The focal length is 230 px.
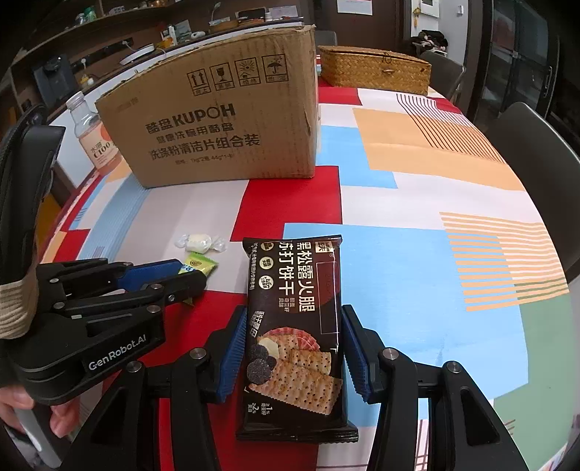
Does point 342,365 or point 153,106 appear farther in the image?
point 153,106

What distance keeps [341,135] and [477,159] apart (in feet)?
0.707

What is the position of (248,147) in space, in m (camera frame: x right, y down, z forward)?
(-0.039, -0.084, 0.203)

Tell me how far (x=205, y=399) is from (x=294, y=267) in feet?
0.267

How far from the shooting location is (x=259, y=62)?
0.131 m

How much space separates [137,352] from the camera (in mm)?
70

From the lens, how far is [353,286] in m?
0.157

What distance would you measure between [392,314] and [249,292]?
0.326ft

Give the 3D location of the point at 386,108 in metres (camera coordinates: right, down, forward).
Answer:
(0.175, -0.237, 0.343)

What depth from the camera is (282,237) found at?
0.625ft

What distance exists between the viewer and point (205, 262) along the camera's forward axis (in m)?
0.176

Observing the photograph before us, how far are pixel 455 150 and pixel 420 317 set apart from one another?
27.0 centimetres

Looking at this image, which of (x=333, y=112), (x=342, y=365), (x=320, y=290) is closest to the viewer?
(x=342, y=365)

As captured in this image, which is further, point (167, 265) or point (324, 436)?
point (167, 265)

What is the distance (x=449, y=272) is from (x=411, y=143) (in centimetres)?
19.8

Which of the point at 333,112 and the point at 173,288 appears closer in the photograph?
the point at 173,288

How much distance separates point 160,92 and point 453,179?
0.325 meters

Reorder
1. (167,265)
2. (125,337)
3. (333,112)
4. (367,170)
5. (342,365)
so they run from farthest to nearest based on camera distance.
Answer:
1. (333,112)
2. (367,170)
3. (167,265)
4. (342,365)
5. (125,337)

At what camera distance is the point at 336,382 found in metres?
0.088

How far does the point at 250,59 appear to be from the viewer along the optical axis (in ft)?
0.422

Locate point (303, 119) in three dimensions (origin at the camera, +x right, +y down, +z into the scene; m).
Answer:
(0.011, -0.097, 0.172)

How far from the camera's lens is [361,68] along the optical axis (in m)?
0.381

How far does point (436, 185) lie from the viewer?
0.212 m
